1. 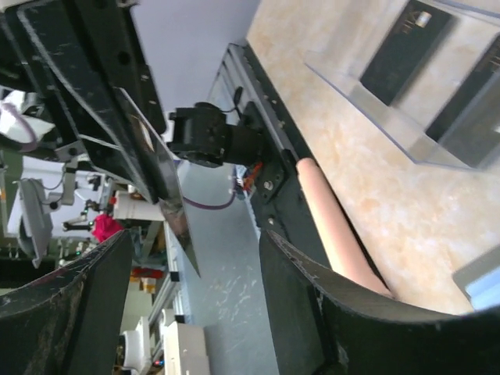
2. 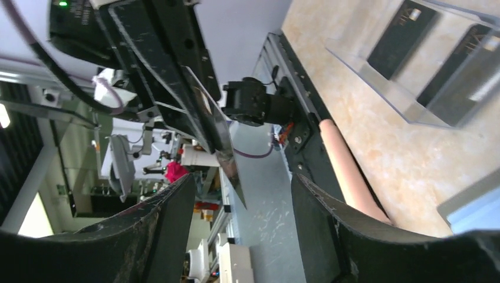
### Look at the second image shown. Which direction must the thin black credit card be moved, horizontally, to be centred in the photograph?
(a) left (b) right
a

